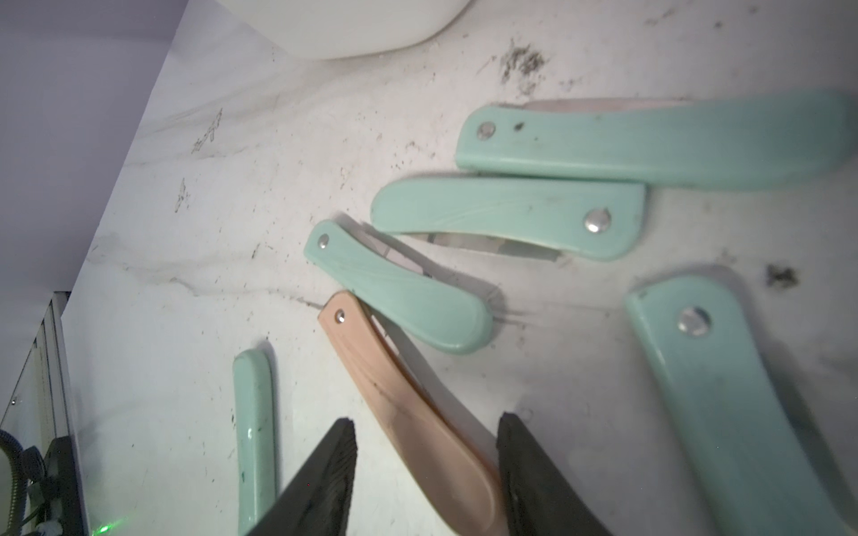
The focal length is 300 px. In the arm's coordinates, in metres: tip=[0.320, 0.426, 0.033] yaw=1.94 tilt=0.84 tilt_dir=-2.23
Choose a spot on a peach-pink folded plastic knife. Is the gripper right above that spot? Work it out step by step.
Peach-pink folded plastic knife: pixel (405, 404)
Where the gripper would land: (433, 430)
Error right in the image ≈ -0.010 m
Error up in the image ≈ 0.006 m
Image right, in the arm's axes = (cos(yaw), sin(yaw)) = (cos(1.94), sin(1.94)) = (-0.361, 0.933)
Image up, in the arm's axes = (-sin(yaw), cos(yaw)) = (-0.933, -0.361)
Move = error right × image right + error up × image up = -0.010 × (-0.361, 0.933) + 0.006 × (-0.933, -0.361) = (-0.002, -0.011) m
Target = tip + move = (0.320, 0.426) + (-0.002, -0.011) = (0.318, 0.415) m
Length of the move = √((-0.002)² + (-0.011)²) = 0.011 m
Lined up (within 0.02 m)? 0.011 < 0.02, so yes
